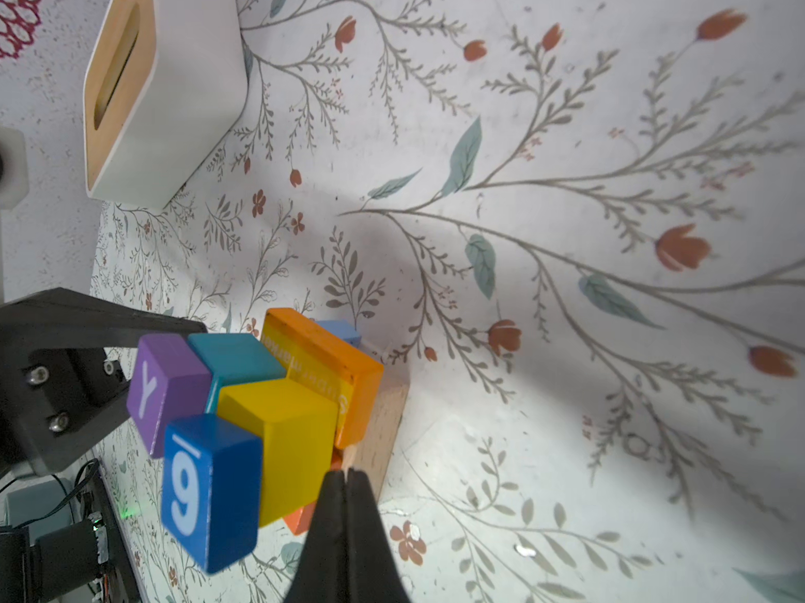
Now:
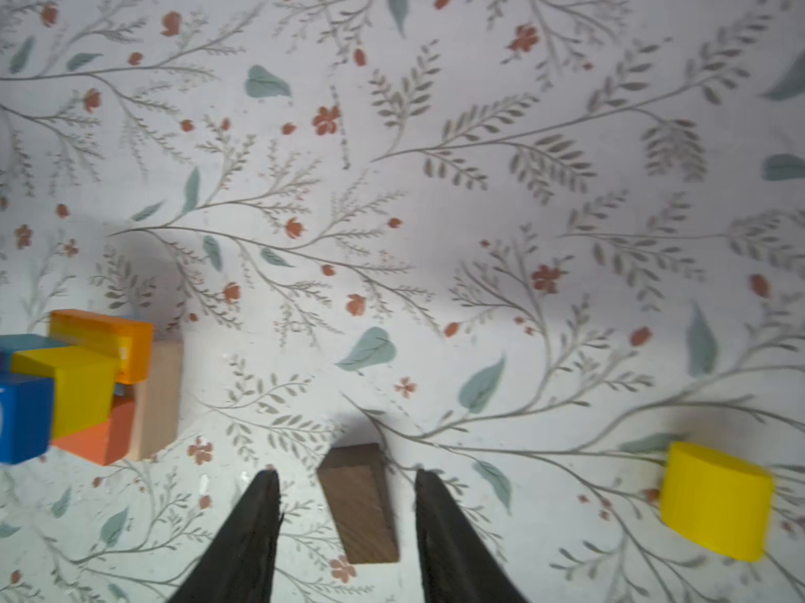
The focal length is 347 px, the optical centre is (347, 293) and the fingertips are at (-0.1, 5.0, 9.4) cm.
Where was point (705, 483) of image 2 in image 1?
out of view
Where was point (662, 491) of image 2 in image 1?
out of view
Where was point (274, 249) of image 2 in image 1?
[616, 283]
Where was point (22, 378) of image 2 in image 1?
[225, 436]
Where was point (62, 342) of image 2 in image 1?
[274, 359]
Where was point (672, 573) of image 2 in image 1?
out of view
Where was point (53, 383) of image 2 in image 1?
[261, 445]
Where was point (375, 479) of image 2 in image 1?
out of view
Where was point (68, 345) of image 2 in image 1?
[281, 371]
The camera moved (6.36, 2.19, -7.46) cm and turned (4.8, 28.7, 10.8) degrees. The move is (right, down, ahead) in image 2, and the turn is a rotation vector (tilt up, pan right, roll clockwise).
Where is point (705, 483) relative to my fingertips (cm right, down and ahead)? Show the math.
Same point in image 1: out of view, so can't triangulate
Depth ≈ 13.6 cm
Right of the camera ≈ 14.1 cm
Down from the camera ≈ 7.0 cm
Offset = (right, down, depth) - fingertips = (14.1, 7.0, 13.6) - (-0.1, 5.0, 9.4) = (14.2, 2.0, 4.2) cm
Between the fingers? no
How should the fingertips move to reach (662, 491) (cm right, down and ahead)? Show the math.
Same point in image 1: out of view, so can't triangulate
Depth ≈ 15.3 cm
Right of the camera ≈ 14.0 cm
Down from the camera ≈ 8.2 cm
Offset = (right, down, depth) - fingertips = (14.0, 8.2, 15.3) - (-0.1, 5.0, 9.4) = (14.1, 3.2, 5.9) cm
Between the fingers? no
